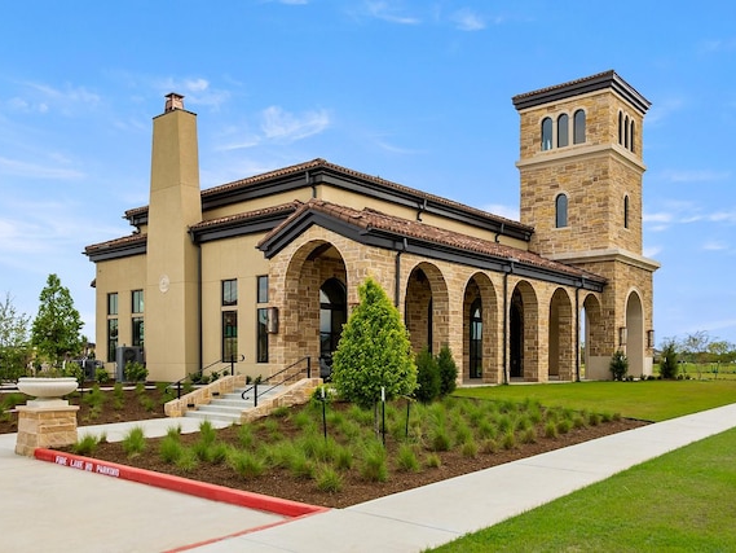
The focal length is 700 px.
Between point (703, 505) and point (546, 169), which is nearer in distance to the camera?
point (703, 505)

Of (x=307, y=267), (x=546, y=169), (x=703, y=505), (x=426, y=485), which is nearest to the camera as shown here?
(x=703, y=505)

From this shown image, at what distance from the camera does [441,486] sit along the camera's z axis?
9425mm

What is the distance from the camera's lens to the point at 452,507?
26.9 ft

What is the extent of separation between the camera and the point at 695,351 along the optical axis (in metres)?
53.0

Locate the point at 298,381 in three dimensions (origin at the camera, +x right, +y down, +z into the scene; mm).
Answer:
(-1967, 2949, 19729)

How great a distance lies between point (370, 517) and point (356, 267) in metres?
11.7

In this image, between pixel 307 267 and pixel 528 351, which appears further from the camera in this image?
pixel 528 351

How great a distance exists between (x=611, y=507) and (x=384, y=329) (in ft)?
22.4

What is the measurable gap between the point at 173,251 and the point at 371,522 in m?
19.9

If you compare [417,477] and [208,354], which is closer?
[417,477]

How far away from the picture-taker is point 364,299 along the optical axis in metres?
14.4

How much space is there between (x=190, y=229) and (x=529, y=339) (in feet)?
44.3

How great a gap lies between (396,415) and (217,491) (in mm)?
6242

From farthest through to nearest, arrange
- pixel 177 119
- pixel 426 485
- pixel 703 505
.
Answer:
pixel 177 119 → pixel 426 485 → pixel 703 505

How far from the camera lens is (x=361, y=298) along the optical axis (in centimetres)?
1470

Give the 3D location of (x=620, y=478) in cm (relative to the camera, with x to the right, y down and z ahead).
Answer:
(349, 279, 971)

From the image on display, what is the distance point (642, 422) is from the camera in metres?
16.9

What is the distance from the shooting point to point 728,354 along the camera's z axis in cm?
5627

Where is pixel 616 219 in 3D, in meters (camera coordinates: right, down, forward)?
(11.70, -2.68, 33.06)

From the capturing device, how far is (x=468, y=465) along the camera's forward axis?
36.4 ft

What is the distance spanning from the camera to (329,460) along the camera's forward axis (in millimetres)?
10842

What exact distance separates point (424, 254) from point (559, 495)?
12802 millimetres
